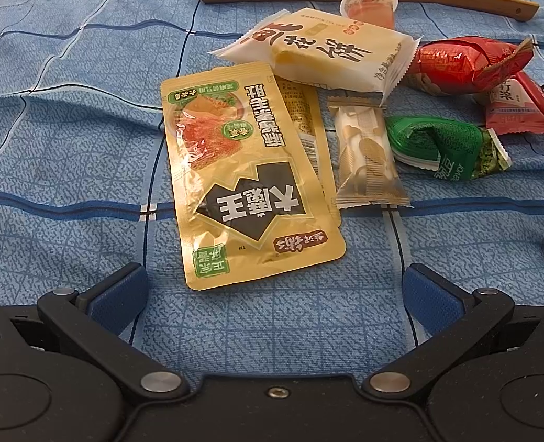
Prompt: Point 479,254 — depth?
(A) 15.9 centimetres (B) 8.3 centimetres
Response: (A)

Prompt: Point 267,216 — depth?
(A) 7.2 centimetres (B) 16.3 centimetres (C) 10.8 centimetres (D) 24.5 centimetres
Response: (B)

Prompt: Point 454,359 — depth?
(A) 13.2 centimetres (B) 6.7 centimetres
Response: (B)

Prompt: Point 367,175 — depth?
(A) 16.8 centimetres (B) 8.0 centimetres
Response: (A)

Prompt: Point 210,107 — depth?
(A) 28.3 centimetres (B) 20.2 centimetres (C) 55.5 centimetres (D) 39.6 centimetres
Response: (B)

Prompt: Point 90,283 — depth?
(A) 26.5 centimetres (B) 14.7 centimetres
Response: (B)

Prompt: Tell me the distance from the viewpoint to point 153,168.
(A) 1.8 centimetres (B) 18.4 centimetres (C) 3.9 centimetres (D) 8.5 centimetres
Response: (B)

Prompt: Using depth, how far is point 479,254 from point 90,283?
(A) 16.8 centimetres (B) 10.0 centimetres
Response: (A)

